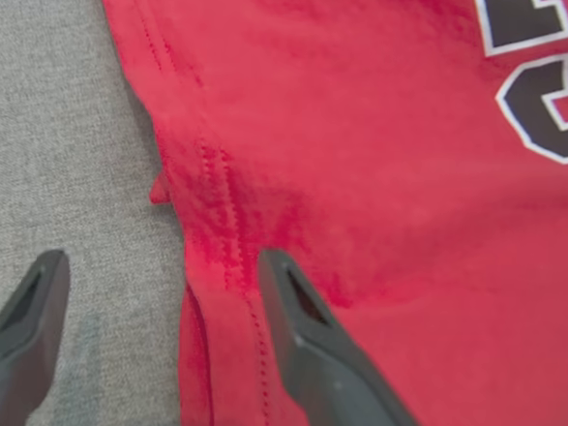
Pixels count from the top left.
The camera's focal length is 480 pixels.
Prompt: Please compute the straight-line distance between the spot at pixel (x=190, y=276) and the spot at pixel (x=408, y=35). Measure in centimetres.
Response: 12.4

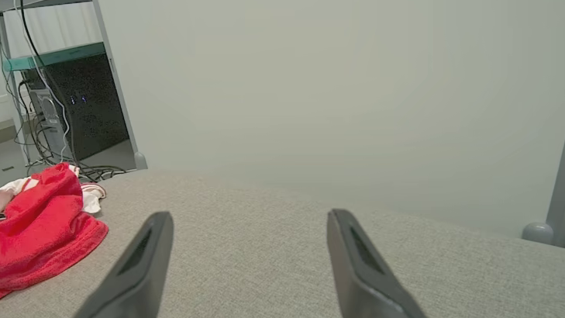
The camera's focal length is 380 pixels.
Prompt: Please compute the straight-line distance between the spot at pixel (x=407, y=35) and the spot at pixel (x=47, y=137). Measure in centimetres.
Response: 136.3

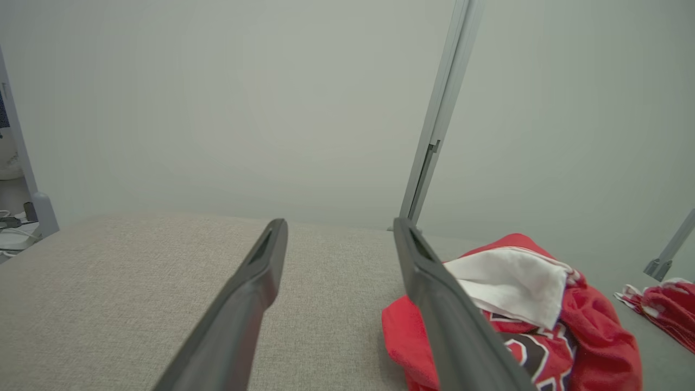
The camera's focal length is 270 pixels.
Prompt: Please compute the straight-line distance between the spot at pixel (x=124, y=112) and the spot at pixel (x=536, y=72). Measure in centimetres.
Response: 95.9

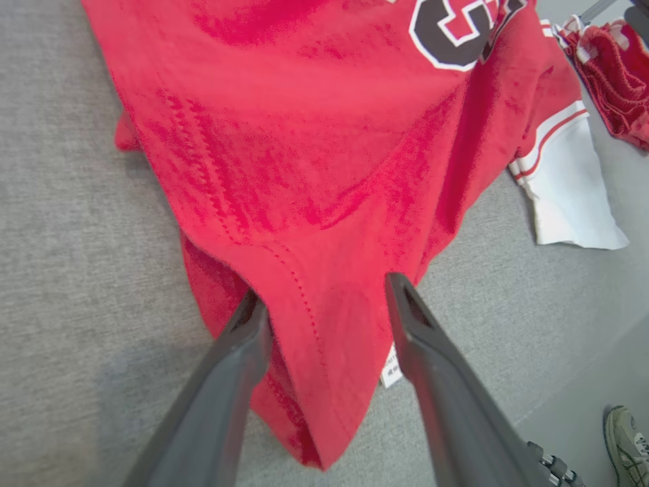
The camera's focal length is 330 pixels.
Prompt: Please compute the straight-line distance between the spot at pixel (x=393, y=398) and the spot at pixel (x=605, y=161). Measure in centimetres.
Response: 31.0

